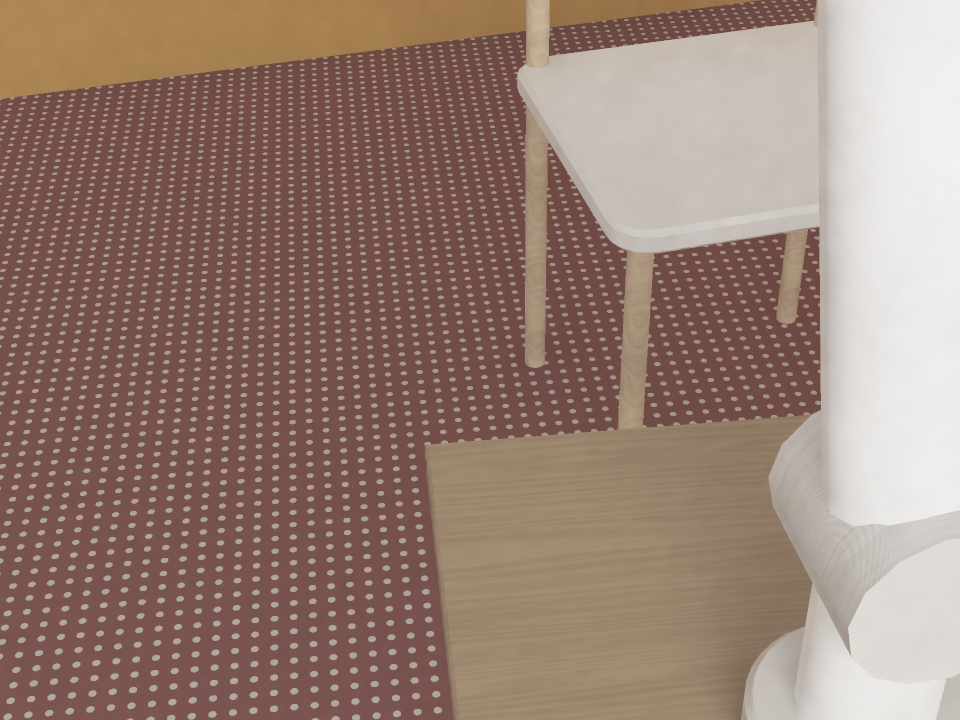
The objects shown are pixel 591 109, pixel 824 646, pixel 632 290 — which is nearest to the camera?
pixel 824 646

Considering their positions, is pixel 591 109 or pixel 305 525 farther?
pixel 305 525

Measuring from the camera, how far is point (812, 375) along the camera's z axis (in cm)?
209.9

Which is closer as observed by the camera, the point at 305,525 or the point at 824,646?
the point at 824,646

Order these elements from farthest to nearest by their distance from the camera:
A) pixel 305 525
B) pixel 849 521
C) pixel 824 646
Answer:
1. pixel 305 525
2. pixel 824 646
3. pixel 849 521

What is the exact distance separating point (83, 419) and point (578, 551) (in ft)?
4.082

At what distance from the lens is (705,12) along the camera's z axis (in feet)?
9.946

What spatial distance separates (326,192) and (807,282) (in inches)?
31.30

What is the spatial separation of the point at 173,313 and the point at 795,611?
1490 millimetres

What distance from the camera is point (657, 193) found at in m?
1.607

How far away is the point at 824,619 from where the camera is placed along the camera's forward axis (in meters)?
0.752

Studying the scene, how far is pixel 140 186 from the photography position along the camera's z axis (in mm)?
2529

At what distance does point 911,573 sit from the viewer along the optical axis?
67.3 cm

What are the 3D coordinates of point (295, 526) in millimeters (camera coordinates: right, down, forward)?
(-228, 206, 1876)

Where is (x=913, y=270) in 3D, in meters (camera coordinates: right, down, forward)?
(0.169, -0.035, 0.593)

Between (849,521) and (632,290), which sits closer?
(849,521)

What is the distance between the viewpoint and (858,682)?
29.59 inches

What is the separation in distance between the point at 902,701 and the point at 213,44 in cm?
231.8

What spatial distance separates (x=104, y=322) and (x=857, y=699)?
1.656 meters

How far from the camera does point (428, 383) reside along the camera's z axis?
2.098 meters

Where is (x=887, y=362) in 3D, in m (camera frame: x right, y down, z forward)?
(0.168, 0.001, 0.625)

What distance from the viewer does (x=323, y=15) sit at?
2850 millimetres

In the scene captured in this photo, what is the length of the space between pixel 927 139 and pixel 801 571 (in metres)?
0.440
